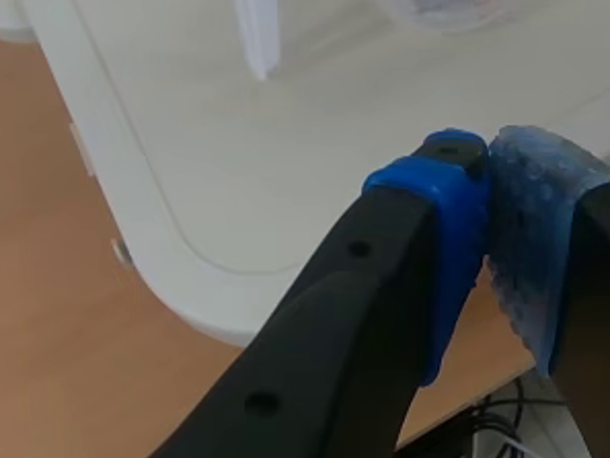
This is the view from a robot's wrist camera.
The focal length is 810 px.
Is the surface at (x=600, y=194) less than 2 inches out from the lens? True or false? False.
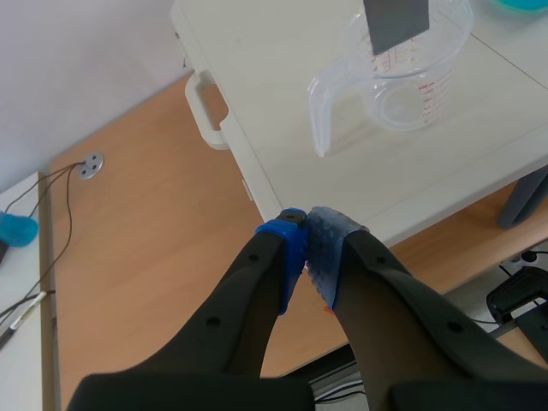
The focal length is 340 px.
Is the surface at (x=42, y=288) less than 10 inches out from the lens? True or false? False.
